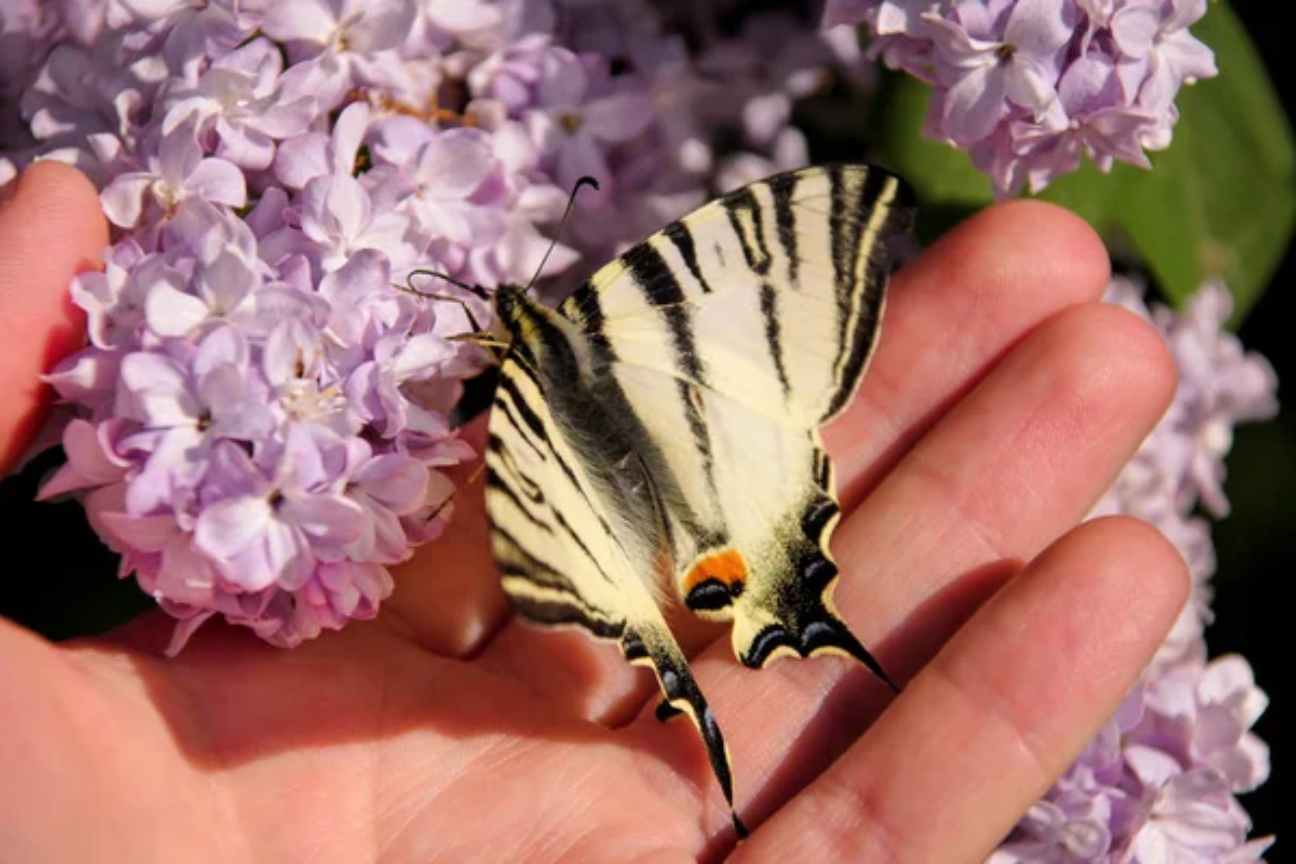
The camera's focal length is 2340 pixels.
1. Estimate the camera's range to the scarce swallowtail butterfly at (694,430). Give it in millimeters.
263
